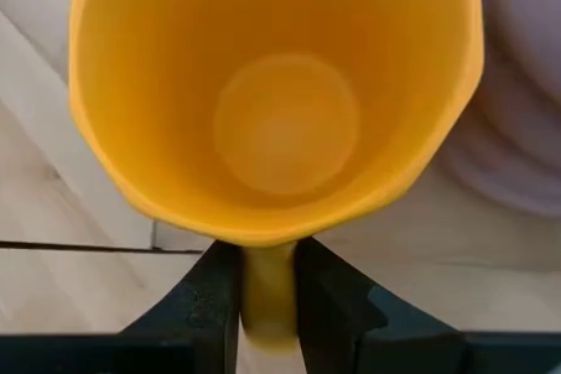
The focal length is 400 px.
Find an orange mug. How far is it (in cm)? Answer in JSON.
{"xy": [275, 69], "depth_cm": 14.1}
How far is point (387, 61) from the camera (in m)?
0.11
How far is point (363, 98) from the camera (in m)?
0.13
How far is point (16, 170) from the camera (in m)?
0.29
